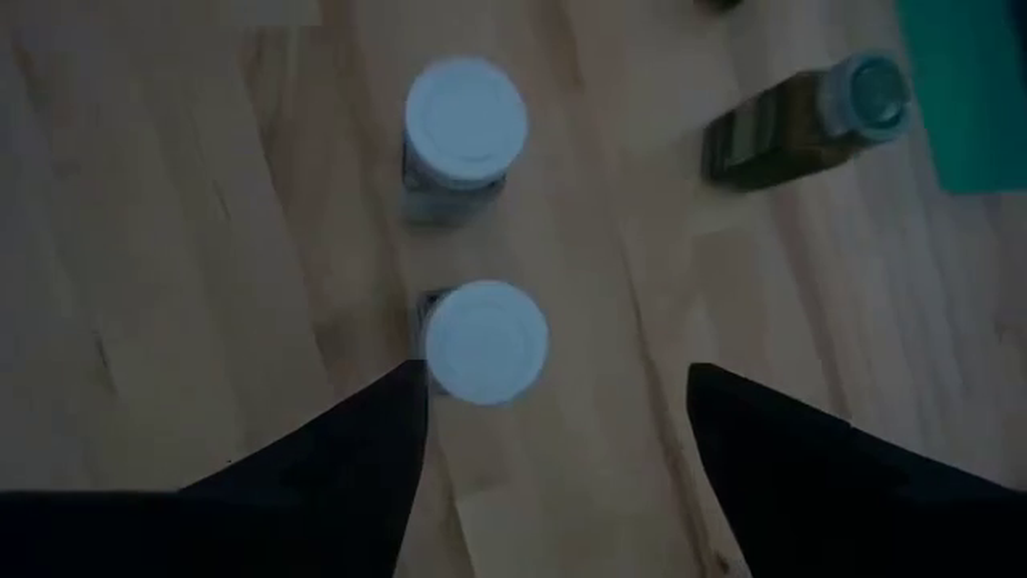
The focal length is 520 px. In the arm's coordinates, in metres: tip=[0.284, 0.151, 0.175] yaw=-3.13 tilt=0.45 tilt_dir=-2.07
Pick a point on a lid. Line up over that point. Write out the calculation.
Lid: pixel (487, 331)
Going straight down, the gripper lands at: (496, 349)
Gap right in the image: about -0.003 m
Gap up in the image: about 0.006 m
Image right, in the arm's axes = (cos(yaw), sin(yaw)) = (cos(-3.13), sin(-3.13)) = (-1.000, -0.012)
Image up, in the arm's axes = (-sin(yaw), cos(yaw)) = (0.012, -1.000)
Move = gap right * image right + gap up * image up = -0.003 * (-1.000, -0.012) + 0.006 * (0.012, -1.000) = (0.003, -0.006) m
New position = tip + move = (0.284, 0.151) + (0.003, -0.006) = (0.287, 0.145) m
Length of the move = sqrt(0.003^2 + (-0.006)^2) = 0.007 m
Lined up before the move (within 0.02 m)? 0.007 < 0.02, so yes
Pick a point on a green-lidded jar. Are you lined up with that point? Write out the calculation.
Green-lidded jar: pixel (832, 111)
Going straight down, the gripper lands at: (496, 349)
Gap right in the image: about 0.164 m
Gap up in the image: about 0.107 m
Image right, in the arm's axes = (cos(yaw), sin(yaw)) = (cos(-3.13), sin(-3.13)) = (-1.000, -0.012)
Image up, in the arm's axes = (-sin(yaw), cos(yaw)) = (0.012, -1.000)
Move = gap right * image right + gap up * image up = 0.164 * (-1.000, -0.012) + 0.107 * (0.012, -1.000) = (-0.163, -0.109) m
New position = tip + move = (0.284, 0.151) + (-0.163, -0.109) = (0.121, 0.042) m
Length of the move = sqrt((-0.163)^2 + (-0.109)^2) = 0.196 m
Lined up (within 0.02 m)? 0.196 >= 0.02, so no
